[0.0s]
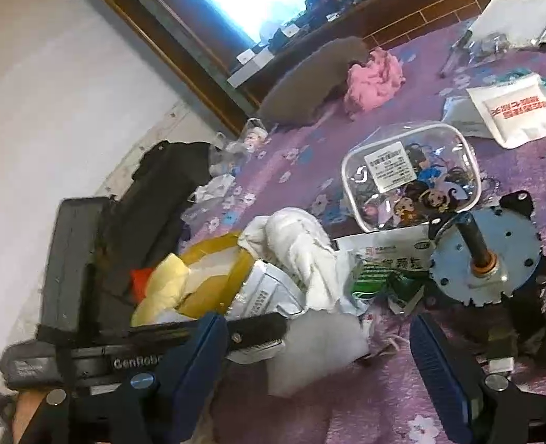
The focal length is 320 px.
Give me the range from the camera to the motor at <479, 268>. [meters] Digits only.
0.12
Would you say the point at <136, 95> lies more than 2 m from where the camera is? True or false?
false
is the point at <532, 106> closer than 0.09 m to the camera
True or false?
false
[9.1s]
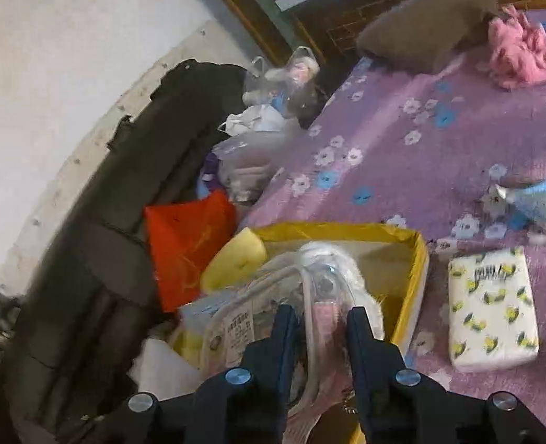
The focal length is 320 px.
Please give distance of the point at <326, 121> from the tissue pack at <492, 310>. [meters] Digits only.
0.34
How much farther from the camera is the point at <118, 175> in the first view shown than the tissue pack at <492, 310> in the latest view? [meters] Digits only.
1.34
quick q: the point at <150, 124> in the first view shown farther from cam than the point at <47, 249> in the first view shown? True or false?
true
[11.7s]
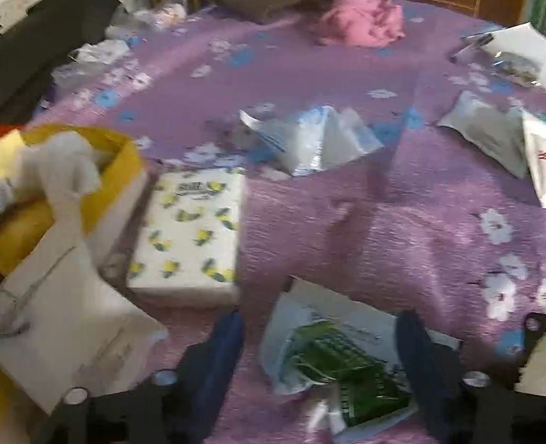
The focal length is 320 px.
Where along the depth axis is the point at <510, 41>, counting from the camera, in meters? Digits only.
0.31
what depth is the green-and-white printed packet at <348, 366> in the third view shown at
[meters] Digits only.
0.10
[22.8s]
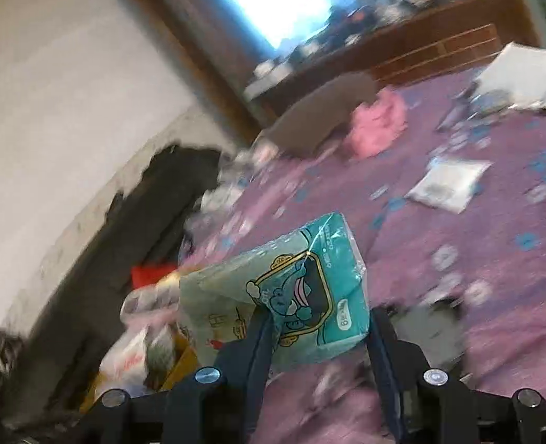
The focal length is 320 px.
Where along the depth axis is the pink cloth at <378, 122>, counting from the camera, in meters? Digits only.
0.49
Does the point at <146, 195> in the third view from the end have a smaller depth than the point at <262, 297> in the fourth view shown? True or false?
false
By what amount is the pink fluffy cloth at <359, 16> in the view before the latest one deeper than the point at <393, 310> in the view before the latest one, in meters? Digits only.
0.16
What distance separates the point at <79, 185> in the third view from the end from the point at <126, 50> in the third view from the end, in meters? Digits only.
0.63
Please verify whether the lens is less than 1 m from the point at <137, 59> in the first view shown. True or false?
false
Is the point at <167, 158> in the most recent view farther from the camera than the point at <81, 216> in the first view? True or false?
true
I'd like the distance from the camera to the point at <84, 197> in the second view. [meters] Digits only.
1.06
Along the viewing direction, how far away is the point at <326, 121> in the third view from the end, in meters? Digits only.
0.42
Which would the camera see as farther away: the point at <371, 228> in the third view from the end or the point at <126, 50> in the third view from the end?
point at <126, 50> in the third view from the end
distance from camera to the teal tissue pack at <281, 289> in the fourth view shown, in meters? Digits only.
0.12
